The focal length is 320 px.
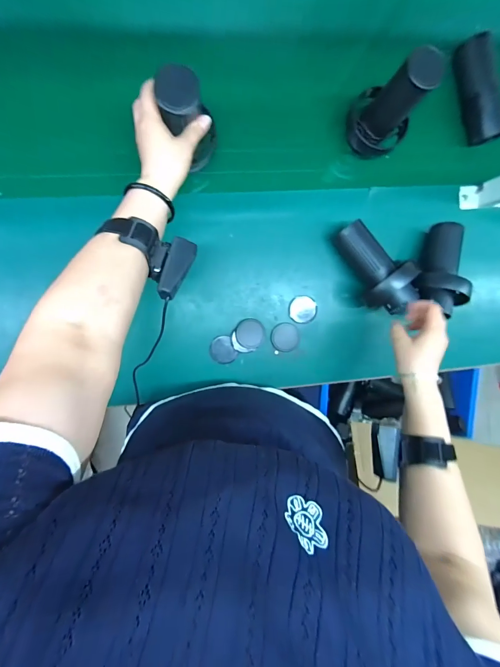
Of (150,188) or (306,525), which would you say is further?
(150,188)

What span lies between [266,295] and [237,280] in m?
0.056

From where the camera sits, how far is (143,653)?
146 mm

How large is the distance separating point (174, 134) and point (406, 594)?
492 mm

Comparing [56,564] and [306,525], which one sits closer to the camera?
[56,564]

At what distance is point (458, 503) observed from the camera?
373 millimetres

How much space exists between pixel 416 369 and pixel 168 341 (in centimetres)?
37.8

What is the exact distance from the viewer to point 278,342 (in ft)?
1.891

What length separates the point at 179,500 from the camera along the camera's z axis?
0.648 feet

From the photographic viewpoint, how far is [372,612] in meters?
0.193

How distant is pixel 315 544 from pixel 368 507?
0.055 meters

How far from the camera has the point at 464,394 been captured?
106.4cm

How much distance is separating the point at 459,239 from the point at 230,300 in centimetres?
40.3

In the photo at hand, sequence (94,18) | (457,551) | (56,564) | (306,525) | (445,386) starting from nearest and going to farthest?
1. (56,564)
2. (306,525)
3. (457,551)
4. (94,18)
5. (445,386)

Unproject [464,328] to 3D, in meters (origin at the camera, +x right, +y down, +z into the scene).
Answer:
(0.444, -0.010, 0.669)

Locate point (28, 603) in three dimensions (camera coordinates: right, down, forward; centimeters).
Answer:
(-9.7, 11.8, 14.1)

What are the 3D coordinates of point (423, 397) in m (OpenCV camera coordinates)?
(0.228, 0.084, 0.424)

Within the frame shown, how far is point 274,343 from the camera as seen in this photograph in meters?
0.575

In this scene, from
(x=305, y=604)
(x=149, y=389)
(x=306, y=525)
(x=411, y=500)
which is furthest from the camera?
(x=149, y=389)

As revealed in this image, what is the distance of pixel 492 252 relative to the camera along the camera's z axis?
24.79 inches

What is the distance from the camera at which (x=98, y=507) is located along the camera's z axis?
18.5cm

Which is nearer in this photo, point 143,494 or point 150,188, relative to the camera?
point 143,494

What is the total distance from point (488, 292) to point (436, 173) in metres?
0.327
